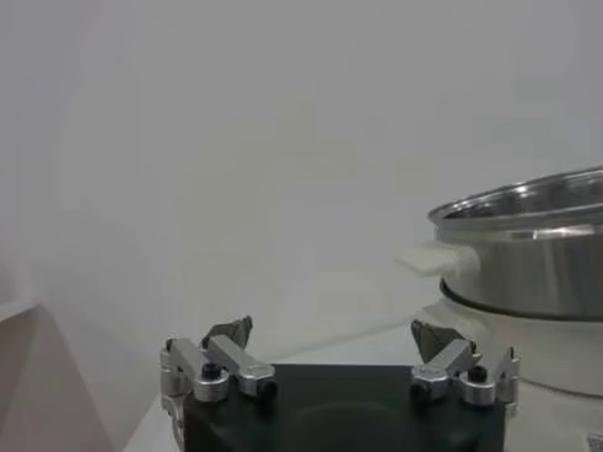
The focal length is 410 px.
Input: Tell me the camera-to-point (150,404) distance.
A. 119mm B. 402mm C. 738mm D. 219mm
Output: C.
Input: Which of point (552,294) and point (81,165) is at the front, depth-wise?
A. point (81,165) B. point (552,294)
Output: B.
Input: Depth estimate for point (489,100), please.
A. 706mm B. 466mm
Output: A.
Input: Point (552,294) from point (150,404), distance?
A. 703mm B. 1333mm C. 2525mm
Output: A.
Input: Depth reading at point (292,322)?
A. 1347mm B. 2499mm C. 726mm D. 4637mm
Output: C.
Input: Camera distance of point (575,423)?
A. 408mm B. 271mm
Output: B.
